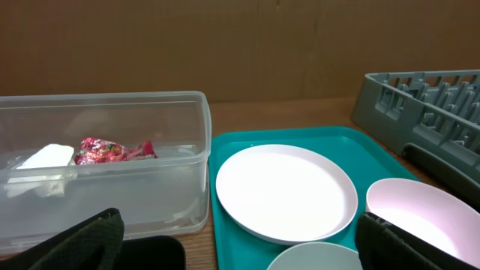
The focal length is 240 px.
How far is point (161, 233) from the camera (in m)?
0.276
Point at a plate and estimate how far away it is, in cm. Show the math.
Position in the image: (287, 192)
Opposite edges: (217, 195), (356, 195)
Size in pixels = 356 - 217 = 139 px
Actual size ≈ 18.0 cm
Depth = focal length · actual size / size in pixels = 240 · 18.0 / 139 = 31.1 cm
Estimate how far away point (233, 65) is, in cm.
58.4
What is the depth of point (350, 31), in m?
0.593
